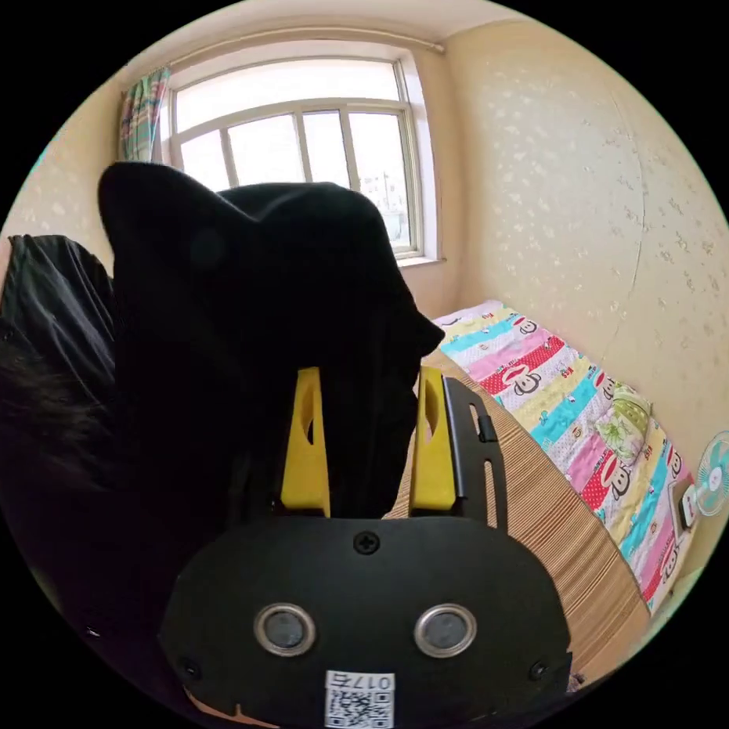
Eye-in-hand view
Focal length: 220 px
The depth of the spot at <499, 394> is 967 mm.
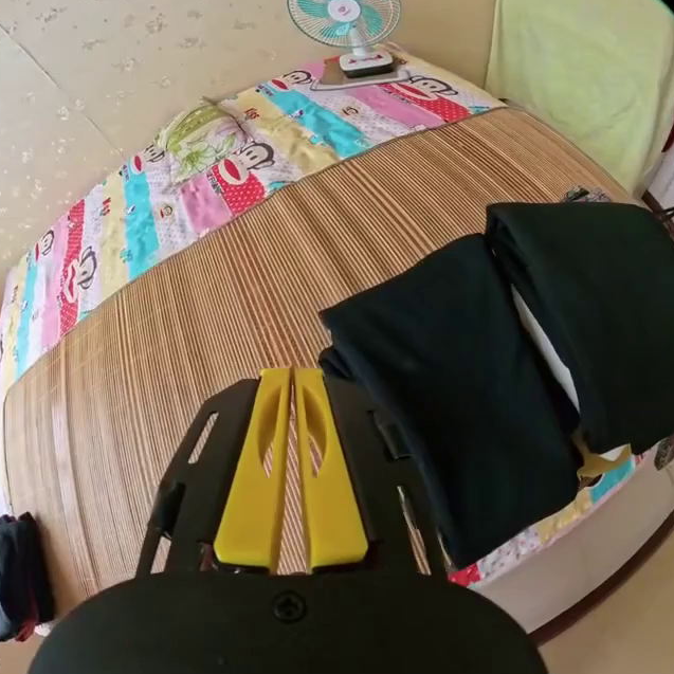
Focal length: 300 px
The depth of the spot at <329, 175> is 738 mm.
